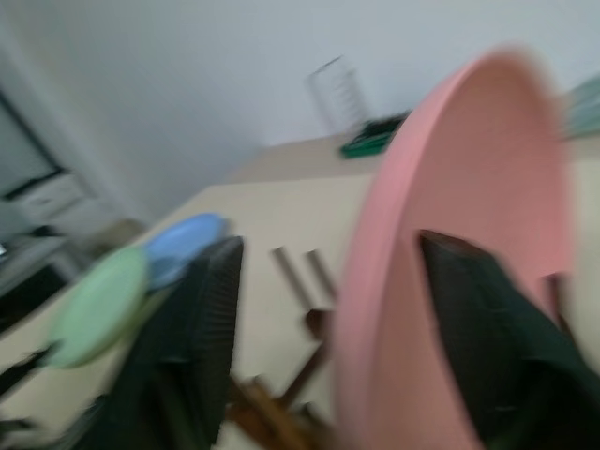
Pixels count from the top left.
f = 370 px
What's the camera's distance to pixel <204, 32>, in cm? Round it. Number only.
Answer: 85
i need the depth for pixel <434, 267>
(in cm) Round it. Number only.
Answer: 9
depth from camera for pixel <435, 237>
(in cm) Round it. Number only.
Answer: 9
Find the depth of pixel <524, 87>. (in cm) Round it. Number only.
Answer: 14
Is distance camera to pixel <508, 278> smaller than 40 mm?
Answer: no
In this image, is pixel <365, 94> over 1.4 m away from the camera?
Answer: no
